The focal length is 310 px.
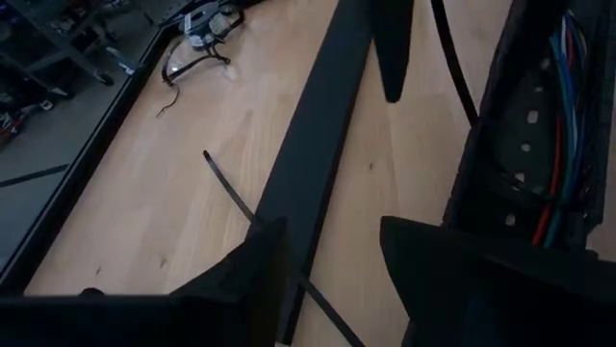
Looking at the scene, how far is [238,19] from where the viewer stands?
0.439 metres

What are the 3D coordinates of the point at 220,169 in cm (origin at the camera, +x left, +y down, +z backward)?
(7.9, -0.6, -27.7)

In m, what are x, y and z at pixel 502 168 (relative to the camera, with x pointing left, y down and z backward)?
(-0.108, -0.004, -0.173)

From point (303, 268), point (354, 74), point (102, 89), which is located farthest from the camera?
point (102, 89)

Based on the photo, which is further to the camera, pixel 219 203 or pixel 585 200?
pixel 219 203

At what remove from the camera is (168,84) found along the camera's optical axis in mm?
415

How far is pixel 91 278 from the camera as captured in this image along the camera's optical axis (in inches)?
10.14

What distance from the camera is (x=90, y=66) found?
2799 millimetres

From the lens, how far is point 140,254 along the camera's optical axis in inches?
9.95

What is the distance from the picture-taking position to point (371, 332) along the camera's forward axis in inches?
6.21

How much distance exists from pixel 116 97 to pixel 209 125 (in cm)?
19.5

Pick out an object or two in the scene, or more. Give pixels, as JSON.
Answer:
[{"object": "thin black zip tie", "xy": [231, 191]}]

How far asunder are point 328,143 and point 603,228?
164 mm

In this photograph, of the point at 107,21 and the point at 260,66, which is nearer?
the point at 260,66

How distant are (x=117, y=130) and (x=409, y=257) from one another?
1.395 feet

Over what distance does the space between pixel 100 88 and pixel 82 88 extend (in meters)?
0.377

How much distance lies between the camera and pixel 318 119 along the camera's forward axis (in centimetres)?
26.2

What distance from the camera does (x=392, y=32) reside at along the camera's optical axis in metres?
0.120
